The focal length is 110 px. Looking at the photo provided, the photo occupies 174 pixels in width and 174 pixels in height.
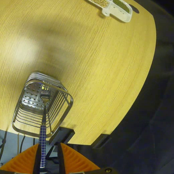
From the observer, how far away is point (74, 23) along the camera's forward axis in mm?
222

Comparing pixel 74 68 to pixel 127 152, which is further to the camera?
pixel 127 152

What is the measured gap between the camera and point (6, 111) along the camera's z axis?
21.2cm

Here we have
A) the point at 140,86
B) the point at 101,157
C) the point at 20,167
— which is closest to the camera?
the point at 20,167

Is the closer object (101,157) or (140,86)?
(140,86)

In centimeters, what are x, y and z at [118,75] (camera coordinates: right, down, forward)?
(9.6, -4.0, 31.5)

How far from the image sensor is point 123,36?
285mm

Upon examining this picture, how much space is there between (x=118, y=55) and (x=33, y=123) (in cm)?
31.9

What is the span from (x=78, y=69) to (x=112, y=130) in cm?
29.6

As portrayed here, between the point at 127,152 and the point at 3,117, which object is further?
the point at 127,152

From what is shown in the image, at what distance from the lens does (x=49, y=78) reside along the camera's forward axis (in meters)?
0.21

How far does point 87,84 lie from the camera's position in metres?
0.28

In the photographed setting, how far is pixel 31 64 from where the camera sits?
0.21 meters

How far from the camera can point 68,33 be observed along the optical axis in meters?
0.22

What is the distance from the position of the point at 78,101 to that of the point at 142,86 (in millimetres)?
258

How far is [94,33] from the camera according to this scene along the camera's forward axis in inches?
9.79

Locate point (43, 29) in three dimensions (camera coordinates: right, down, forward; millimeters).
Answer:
(-81, -150, 199)

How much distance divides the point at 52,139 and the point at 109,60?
31.2 centimetres

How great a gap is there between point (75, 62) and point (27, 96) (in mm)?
142

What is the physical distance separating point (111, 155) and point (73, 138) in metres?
0.58

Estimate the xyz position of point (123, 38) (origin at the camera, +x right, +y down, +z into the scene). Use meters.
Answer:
(0.121, -0.166, 0.286)

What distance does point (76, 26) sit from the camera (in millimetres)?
226

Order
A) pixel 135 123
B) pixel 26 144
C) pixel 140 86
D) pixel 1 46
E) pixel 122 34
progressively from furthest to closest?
pixel 26 144
pixel 135 123
pixel 140 86
pixel 122 34
pixel 1 46
